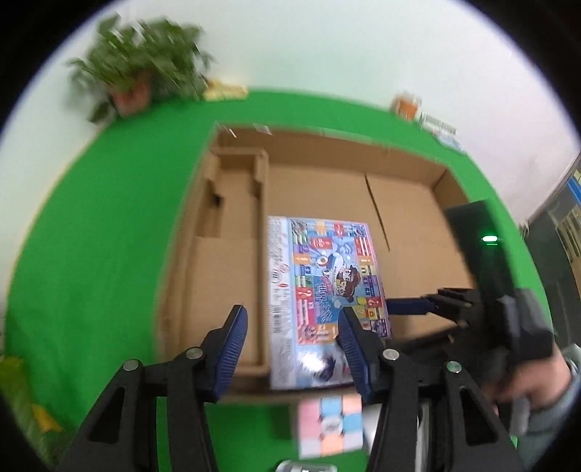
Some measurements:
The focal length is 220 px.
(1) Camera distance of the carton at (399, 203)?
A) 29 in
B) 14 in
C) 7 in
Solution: B) 14 in
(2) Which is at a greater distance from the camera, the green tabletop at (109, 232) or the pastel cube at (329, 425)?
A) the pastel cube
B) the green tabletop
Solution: B) the green tabletop
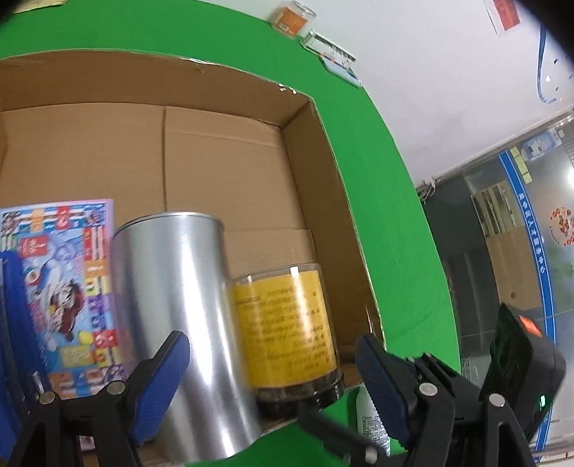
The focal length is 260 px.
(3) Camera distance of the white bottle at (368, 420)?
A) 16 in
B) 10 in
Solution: B) 10 in
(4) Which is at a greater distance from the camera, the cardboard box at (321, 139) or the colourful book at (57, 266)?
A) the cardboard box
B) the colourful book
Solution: A) the cardboard box
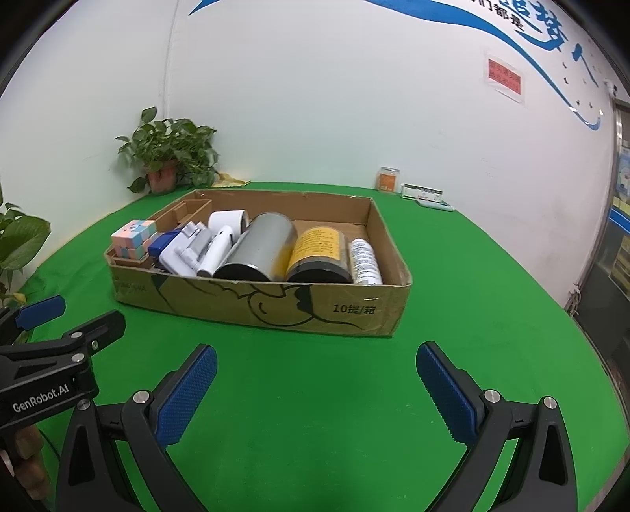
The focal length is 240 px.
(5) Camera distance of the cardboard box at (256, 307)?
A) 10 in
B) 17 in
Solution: A) 10 in
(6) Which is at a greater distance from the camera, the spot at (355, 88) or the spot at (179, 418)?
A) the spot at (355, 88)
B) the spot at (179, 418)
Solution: A) the spot at (355, 88)
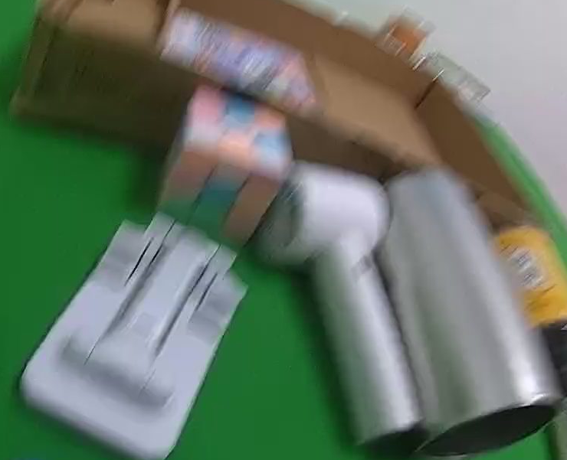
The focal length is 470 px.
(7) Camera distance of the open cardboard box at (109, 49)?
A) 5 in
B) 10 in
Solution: B) 10 in
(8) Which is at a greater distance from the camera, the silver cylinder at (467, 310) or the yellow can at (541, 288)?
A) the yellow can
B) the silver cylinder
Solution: A) the yellow can
